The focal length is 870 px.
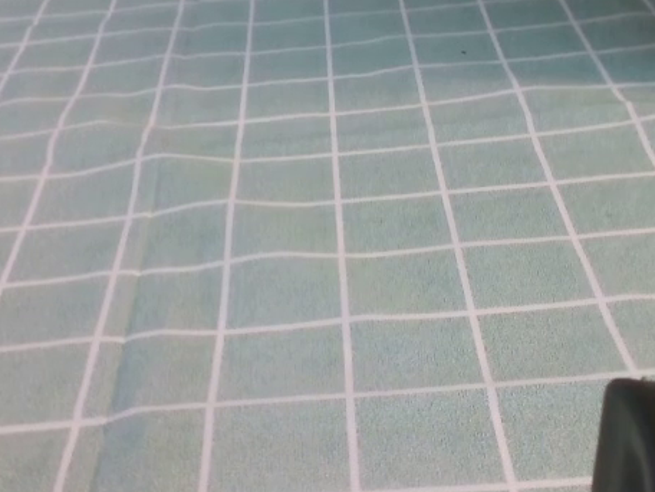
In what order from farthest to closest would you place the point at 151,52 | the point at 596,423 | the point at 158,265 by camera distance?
1. the point at 151,52
2. the point at 158,265
3. the point at 596,423

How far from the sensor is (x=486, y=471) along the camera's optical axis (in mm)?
262

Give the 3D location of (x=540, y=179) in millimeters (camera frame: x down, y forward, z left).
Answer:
(-29, 374, -92)

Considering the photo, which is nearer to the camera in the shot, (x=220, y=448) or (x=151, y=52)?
(x=220, y=448)

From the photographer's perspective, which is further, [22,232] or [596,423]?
[22,232]

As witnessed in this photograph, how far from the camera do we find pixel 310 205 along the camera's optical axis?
0.37m

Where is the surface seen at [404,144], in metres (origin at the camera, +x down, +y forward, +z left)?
(-0.047, 0.403, -0.036)

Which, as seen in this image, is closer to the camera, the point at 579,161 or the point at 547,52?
the point at 579,161

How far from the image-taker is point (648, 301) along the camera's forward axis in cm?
31.2

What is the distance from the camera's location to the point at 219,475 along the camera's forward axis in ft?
0.88

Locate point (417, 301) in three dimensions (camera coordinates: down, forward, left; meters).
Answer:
(0.021, 0.321, -0.033)

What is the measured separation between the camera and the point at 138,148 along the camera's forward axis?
16.50 inches

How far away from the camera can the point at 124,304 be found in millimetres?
333

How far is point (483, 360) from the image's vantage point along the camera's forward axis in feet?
0.97

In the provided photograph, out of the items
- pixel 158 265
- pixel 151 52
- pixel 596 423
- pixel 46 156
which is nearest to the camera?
pixel 596 423

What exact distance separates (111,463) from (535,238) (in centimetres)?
18.0

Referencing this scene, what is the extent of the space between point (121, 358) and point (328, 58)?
23.0 cm

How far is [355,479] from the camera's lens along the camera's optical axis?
263mm

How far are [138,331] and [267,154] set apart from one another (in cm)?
12.0

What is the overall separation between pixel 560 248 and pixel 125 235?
7.00 inches

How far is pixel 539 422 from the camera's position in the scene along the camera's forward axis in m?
0.28

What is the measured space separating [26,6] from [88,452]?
0.38 m

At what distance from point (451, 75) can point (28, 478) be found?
0.936 ft
